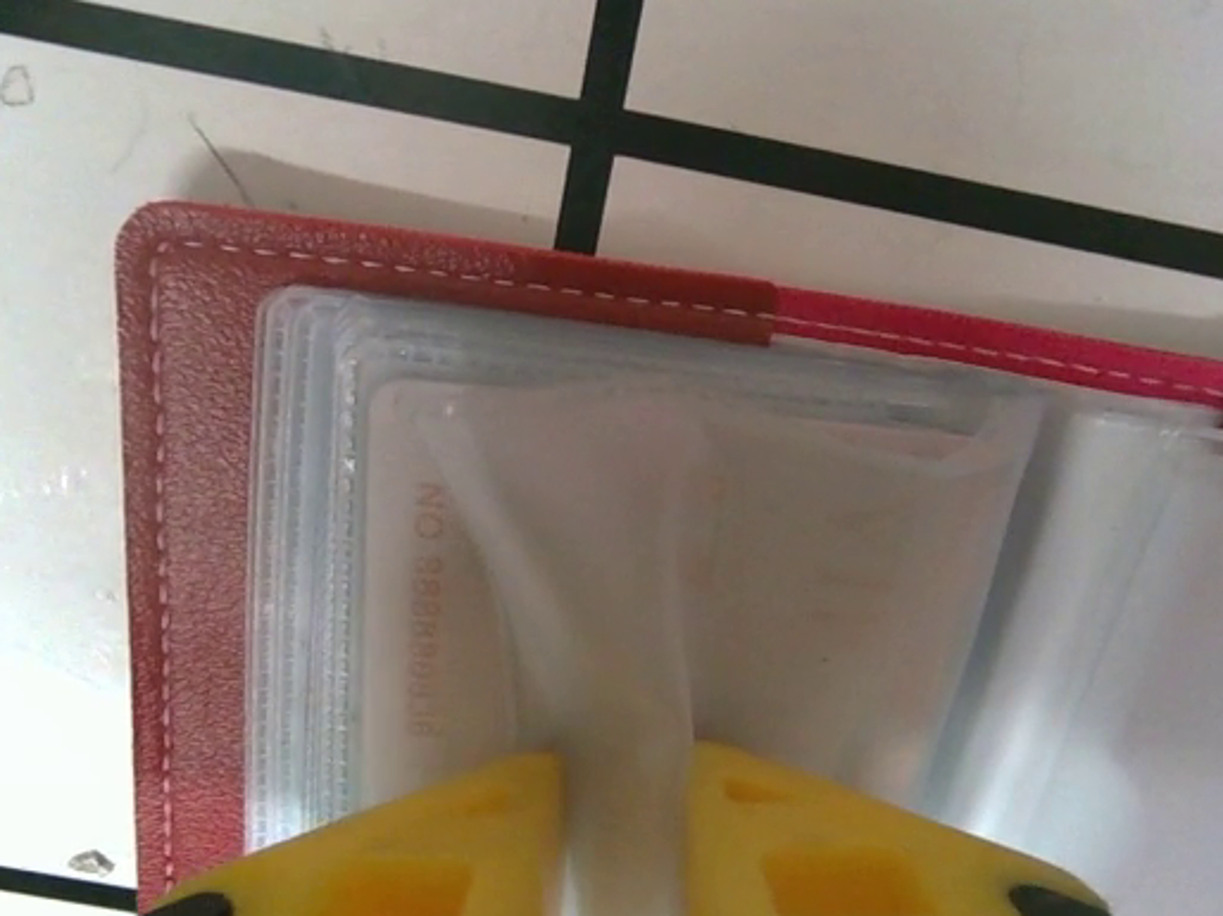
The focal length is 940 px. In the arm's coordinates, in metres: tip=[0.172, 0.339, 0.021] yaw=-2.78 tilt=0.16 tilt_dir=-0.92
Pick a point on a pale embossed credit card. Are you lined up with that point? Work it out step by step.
Pale embossed credit card: pixel (458, 669)
Where the gripper would land: (614, 799)
Gap right in the image ≈ -0.015 m
Gap up in the image ≈ 0.013 m
Image right, in the arm's axes = (cos(yaw), sin(yaw)) = (cos(-2.78), sin(-2.78)) = (-0.935, -0.354)
Image up, in the arm's axes = (-sin(yaw), cos(yaw)) = (0.354, -0.935)
Move = gap right * image right + gap up * image up = -0.015 * (-0.935, -0.354) + 0.013 * (0.354, -0.935) = (0.019, -0.007) m
Goal = tip + move = (0.172, 0.339) + (0.019, -0.007) = (0.191, 0.332) m
Length of the move = sqrt(0.019^2 + (-0.007)^2) = 0.02025 m
Lined up (within 0.02 m)? 0.02025 >= 0.02, so no
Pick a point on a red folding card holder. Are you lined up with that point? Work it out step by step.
Red folding card holder: pixel (193, 560)
Where the gripper would land: (614, 799)
Gap right in the image ≈ -0.042 m
Gap up in the image ≈ 0.024 m
Image right, in the arm's axes = (cos(yaw), sin(yaw)) = (cos(-2.78), sin(-2.78)) = (-0.935, -0.354)
Image up, in the arm's axes = (-sin(yaw), cos(yaw)) = (0.354, -0.935)
Move = gap right * image right + gap up * image up = -0.042 * (-0.935, -0.354) + 0.024 * (0.354, -0.935) = (0.048, -0.008) m
Goal = tip + move = (0.172, 0.339) + (0.048, -0.008) = (0.220, 0.331) m
Length of the move = sqrt(0.048^2 + (-0.008)^2) = 0.049 m
Lined up (within 0.02 m)? 0.049 >= 0.02, so no
